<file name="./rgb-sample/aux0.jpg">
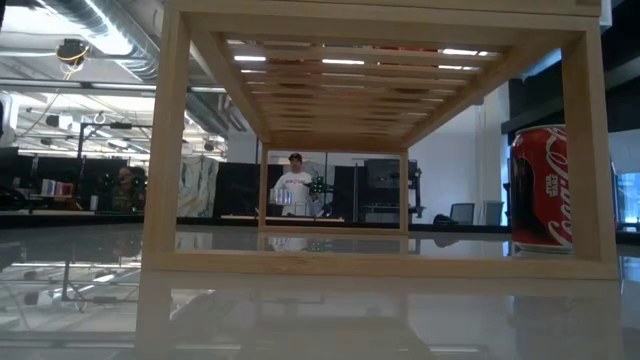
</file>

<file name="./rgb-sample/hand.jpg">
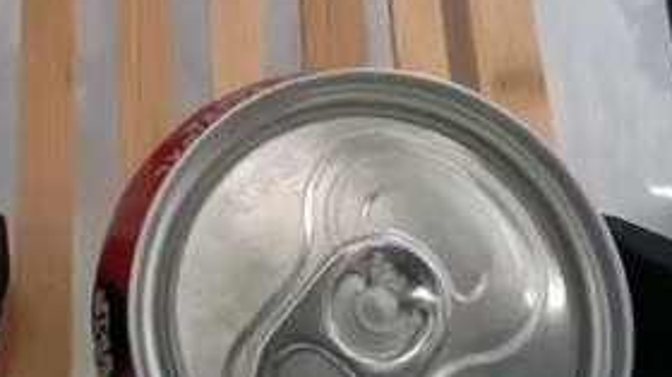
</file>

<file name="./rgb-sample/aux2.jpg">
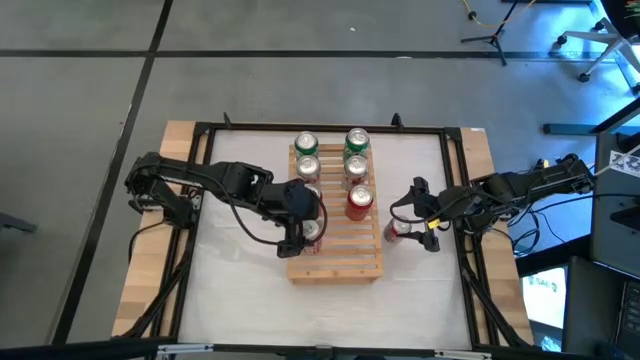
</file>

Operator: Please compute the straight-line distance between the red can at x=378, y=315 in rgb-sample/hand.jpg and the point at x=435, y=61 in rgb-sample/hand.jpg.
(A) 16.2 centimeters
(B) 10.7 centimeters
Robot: (A)
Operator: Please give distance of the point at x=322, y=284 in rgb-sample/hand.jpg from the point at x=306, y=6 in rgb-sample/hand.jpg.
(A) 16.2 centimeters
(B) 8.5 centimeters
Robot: (A)
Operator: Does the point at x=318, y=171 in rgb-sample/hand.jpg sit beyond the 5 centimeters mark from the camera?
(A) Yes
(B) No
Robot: (A)
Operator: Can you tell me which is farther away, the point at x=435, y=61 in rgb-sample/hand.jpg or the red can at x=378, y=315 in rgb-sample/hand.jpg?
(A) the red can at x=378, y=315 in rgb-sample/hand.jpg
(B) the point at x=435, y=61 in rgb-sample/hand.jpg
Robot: (B)
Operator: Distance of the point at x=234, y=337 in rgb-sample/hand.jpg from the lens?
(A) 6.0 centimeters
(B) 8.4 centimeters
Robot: (B)
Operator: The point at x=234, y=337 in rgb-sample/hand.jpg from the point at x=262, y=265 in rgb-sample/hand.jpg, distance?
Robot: 0.8 centimeters.
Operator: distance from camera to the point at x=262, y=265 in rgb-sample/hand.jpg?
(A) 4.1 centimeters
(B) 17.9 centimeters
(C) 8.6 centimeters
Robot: (C)
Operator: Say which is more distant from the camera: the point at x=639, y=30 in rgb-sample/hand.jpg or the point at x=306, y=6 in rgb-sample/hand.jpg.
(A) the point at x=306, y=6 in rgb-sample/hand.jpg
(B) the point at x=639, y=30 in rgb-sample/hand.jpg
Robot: (B)
